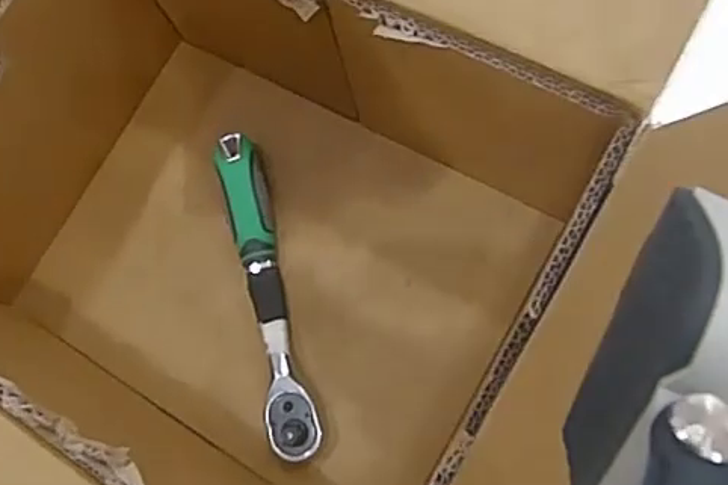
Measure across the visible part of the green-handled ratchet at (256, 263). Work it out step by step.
Actual size ≈ 19.5 cm
Opposite edges: (228, 135), (300, 461)
Apparent size = √((300 - 228)² + (461 - 135)²) = 334 px
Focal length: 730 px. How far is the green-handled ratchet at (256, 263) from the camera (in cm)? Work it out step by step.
Distance from the camera = focal length × actual size / apparent size = 730 × 19.5 / 334 = 42.6 cm
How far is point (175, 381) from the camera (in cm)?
44.7
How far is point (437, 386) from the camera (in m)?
0.415
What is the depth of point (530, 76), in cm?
30.3
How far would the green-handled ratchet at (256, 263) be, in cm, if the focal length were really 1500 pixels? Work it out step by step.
Distance from the camera = focal length × actual size / apparent size = 1500 × 19.5 / 334 = 87.6 cm
